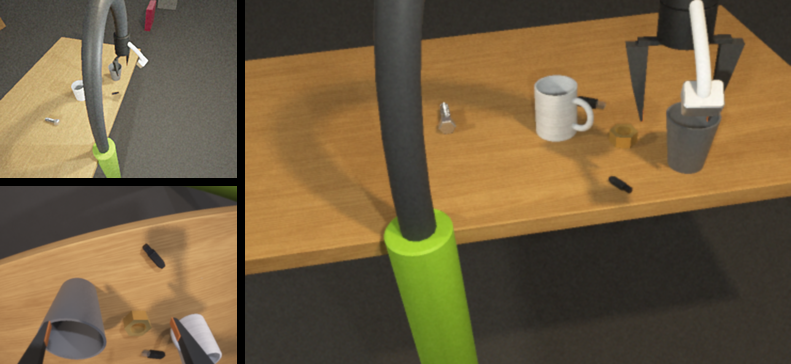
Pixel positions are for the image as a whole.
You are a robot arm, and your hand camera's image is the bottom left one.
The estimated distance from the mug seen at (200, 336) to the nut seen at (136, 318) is 4.3 inches.
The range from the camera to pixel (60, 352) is 7.5 inches.
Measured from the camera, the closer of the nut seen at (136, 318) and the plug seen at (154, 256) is the plug.
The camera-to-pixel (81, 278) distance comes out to 9.1 inches.
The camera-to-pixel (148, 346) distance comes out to 13.1 inches.
